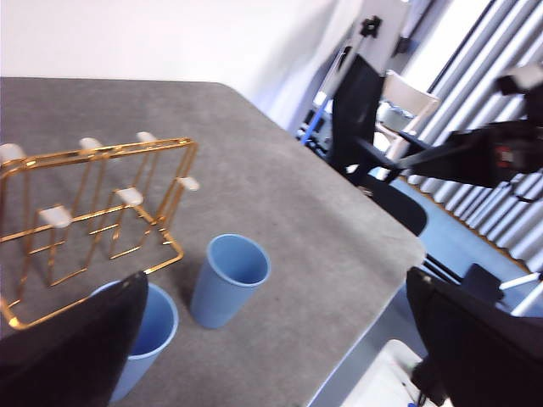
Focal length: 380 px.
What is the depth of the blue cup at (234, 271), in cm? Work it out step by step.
True size ≈ 12.4 cm
Endpoints: (216, 328), (245, 237)
Size in the image = √((245 - 216)² + (328 - 237)²) = 96 px
Depth = focal length · true size / size in the image = 380 · 12.4 / 96 = 49.1 cm
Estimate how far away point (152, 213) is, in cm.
62.3
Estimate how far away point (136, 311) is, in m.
0.120
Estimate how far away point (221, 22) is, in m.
1.017
